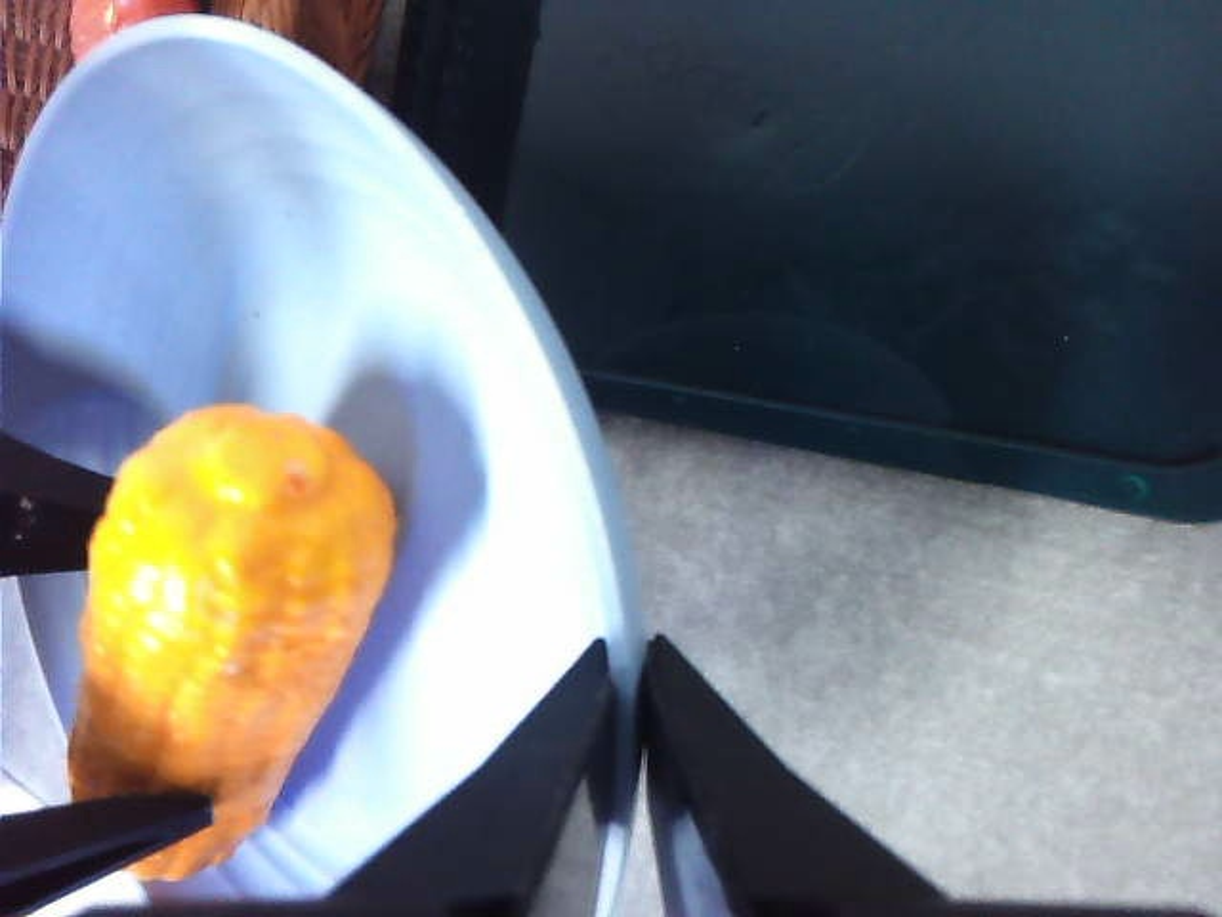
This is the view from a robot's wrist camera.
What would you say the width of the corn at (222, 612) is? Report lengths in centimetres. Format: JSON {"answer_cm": 4.7}
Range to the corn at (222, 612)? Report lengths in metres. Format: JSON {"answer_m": 0.142}
